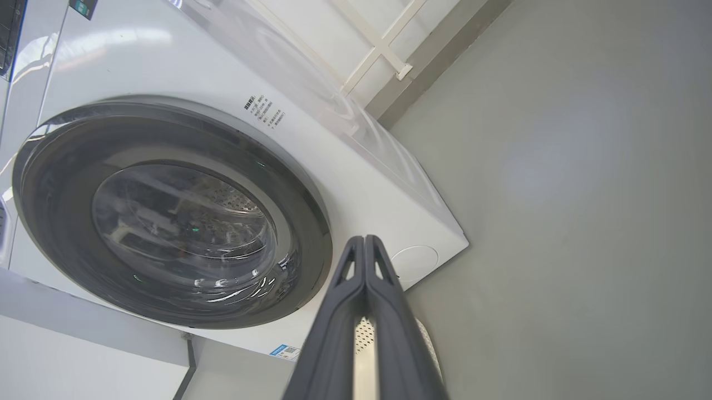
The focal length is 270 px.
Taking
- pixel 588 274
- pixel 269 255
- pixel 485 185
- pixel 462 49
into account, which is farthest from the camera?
pixel 462 49

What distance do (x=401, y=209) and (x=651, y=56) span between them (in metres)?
0.534

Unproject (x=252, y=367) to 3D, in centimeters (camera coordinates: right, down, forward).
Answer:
(-36.1, 59.6, 94.3)

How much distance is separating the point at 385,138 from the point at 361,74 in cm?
54.7

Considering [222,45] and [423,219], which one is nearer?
[222,45]

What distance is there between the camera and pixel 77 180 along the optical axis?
0.348 meters

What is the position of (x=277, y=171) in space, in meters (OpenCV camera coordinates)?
(-0.100, -0.034, 0.347)

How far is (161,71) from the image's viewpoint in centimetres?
30.3

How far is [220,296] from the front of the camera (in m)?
0.524

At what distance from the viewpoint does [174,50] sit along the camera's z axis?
292 mm

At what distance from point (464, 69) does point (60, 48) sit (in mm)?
1016

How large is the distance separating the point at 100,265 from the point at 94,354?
4.353 feet

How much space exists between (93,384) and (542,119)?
2158 mm

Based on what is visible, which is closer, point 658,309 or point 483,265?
point 658,309

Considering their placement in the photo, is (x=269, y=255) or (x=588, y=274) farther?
(x=269, y=255)

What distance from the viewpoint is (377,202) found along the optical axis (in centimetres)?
44.2

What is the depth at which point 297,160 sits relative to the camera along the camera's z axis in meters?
0.386

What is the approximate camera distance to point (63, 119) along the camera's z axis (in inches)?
11.52

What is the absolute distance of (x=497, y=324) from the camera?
438 millimetres

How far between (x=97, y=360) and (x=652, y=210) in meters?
2.060

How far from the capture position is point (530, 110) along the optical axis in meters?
0.620

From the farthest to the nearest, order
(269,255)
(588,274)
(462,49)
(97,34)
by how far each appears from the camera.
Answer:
(462,49), (269,255), (588,274), (97,34)

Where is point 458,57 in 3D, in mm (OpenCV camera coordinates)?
(391, -536, 1025)
